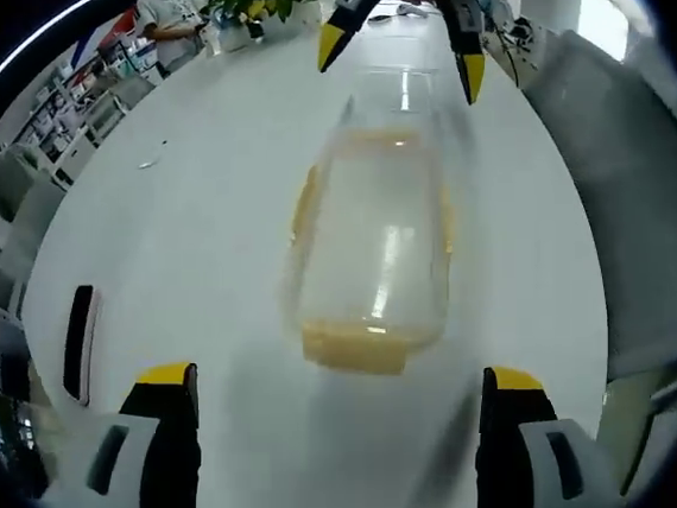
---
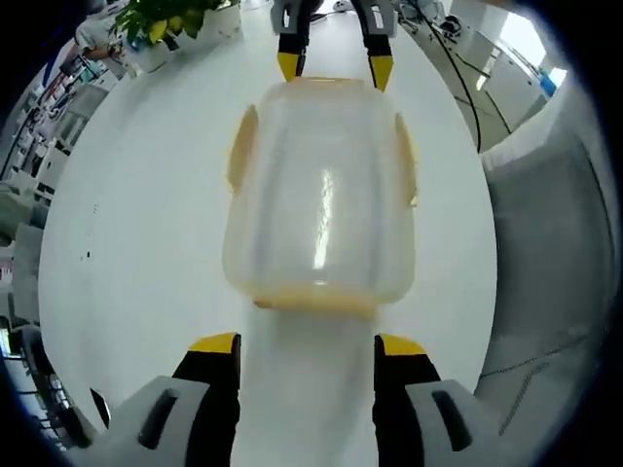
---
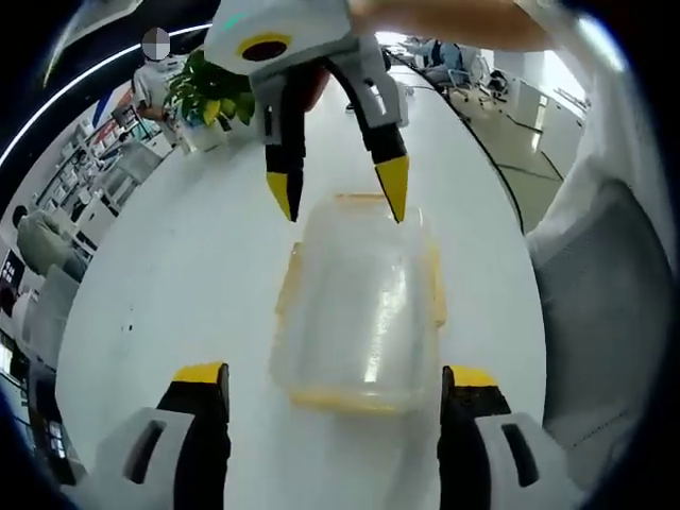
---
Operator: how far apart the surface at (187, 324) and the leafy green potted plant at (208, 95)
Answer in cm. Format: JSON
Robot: {"result_cm": 50.5}
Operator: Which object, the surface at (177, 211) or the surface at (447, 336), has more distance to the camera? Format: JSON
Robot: {"result": "surface at (177, 211)"}
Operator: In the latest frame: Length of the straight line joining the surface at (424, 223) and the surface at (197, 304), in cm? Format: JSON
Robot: {"result_cm": 31.4}
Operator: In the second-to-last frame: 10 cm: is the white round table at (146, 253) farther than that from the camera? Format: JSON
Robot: {"result": true}
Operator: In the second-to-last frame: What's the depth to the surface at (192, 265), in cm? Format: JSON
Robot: {"result_cm": 18.1}
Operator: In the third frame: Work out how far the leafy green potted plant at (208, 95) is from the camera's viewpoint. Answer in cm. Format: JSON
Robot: {"result_cm": 35.6}
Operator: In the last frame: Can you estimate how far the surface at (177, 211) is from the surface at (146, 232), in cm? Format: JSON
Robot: {"result_cm": 12.0}
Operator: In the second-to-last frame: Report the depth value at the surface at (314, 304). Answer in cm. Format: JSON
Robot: {"result_cm": 16.7}
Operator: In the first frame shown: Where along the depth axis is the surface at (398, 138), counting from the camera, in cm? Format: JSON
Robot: {"result_cm": 23.0}
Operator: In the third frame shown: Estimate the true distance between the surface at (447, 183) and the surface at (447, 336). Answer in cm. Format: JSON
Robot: {"result_cm": 23.0}
